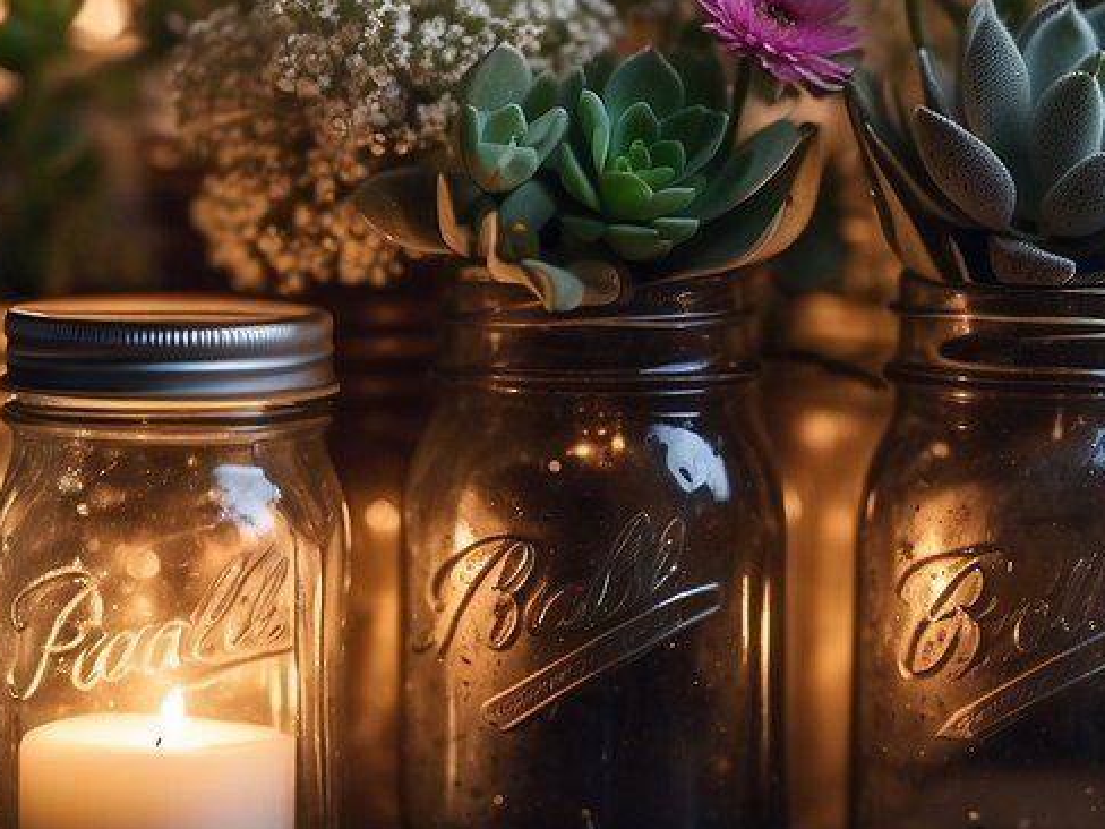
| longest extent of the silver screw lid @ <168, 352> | 7 cm |
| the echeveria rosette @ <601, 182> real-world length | 10 cm |
